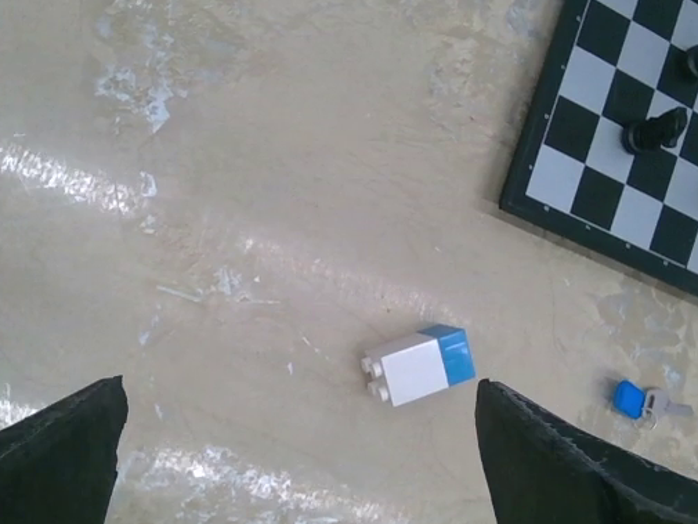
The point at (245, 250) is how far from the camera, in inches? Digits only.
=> 14.2
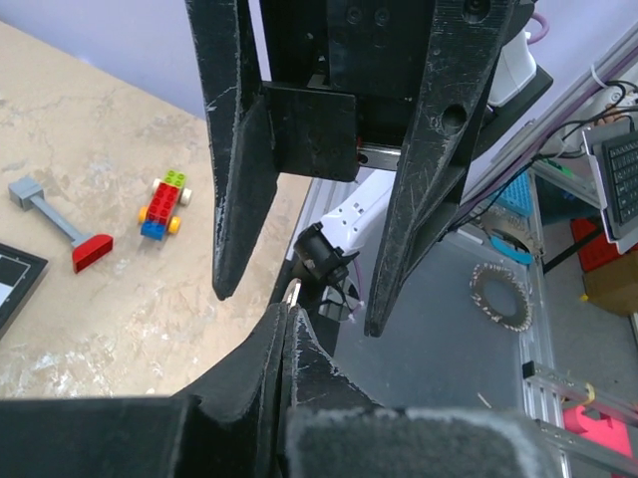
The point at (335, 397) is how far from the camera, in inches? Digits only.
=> 2.9
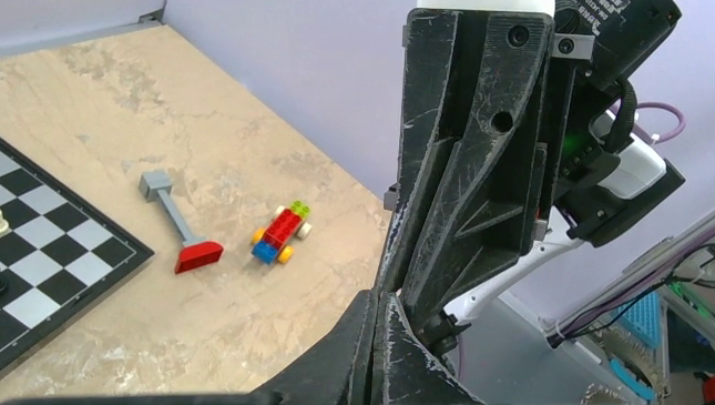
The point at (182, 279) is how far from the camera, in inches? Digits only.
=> 26.0
